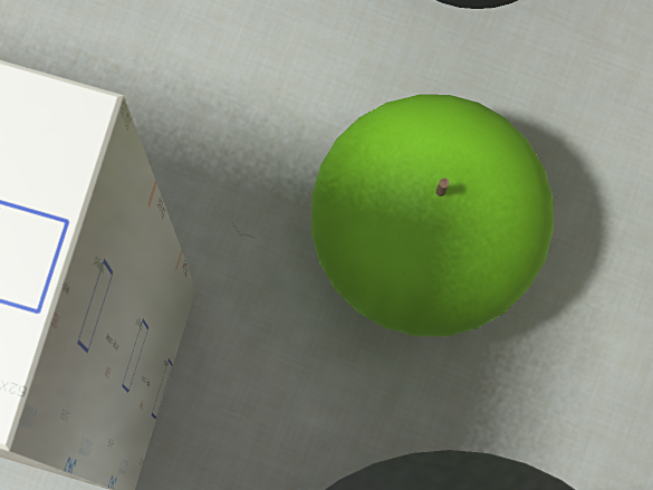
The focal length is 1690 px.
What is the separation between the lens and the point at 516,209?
43.2 centimetres

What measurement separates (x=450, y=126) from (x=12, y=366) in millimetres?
191

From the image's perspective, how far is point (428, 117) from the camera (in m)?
0.44

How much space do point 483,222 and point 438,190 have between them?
0.60 inches

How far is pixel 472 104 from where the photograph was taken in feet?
1.47

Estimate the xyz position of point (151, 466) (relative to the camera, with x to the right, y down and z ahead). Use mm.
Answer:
(-49, 62, 473)

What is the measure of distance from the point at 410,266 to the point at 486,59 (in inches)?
3.69

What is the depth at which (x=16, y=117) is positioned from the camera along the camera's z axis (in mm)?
277

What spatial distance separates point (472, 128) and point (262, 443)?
10.9 cm

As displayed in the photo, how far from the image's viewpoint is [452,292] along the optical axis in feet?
1.42

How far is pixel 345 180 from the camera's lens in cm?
43.6

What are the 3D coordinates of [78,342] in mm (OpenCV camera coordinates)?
(-45, 18, 305)

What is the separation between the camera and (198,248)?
485 mm

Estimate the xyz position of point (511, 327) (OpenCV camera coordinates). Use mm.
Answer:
(53, 24, 482)

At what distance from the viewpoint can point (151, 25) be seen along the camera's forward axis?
19.55 inches

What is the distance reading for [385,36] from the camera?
497mm
